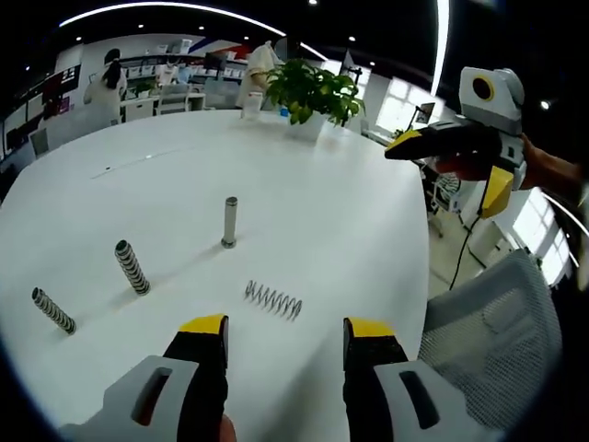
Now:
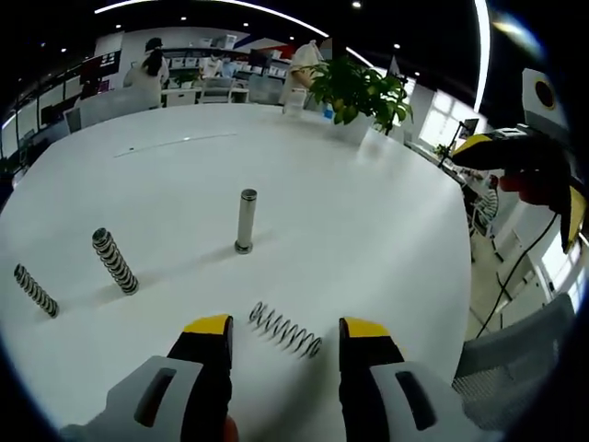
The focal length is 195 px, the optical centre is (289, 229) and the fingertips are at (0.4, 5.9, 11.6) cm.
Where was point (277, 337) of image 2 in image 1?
[268, 305]
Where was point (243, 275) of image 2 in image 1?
[233, 266]
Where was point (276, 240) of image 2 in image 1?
[256, 234]
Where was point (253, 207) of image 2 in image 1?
[235, 210]
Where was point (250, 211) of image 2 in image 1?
[234, 214]
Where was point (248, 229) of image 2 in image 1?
[232, 228]
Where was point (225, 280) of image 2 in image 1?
[221, 270]
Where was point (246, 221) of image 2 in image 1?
[230, 222]
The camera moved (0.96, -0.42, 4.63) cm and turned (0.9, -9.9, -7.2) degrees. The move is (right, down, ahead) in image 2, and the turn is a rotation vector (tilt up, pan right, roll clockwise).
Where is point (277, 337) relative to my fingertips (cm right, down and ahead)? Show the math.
Match in image 1: (268, 305)
Lens distortion: too large to triangulate
Depth by eye ≈ 11.9 cm
Right of the camera ≈ -0.8 cm
Down from the camera ≈ 7.4 cm
Offset = (right, down, depth) - fingertips = (-0.8, 7.4, 11.9) - (0.4, 5.9, 11.6) = (-1.2, 1.5, 0.3) cm
Between the fingers? maybe
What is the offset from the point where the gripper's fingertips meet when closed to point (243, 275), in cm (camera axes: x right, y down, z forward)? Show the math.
Match in image 1: (233, 266)
Lens distortion: small
With the camera's turn undone = (233, 266) rotated by (-0.9, 9.9, 7.2) degrees = (264, 263)
Shift in x = 264 - 243 = 21 px
Pixels from centre = 264 - 289 = -25 px
Depth = (focal length · move right - pixels from centre · move ahead) / shift = (195 · 0.96 - (-25) · 4.63) / 21 = (187.2 - (-115.75)) / 21 = 302.95 / 21 = 14.4 cm
Right of the camera ≈ -3.6 cm
Down from the camera ≈ 3.6 cm
Offset = (right, down, depth) - fingertips = (-3.6, 3.6, 14.4) - (0.4, 5.9, 11.6) = (-4.0, -2.3, 2.8) cm
Between the fingers? no
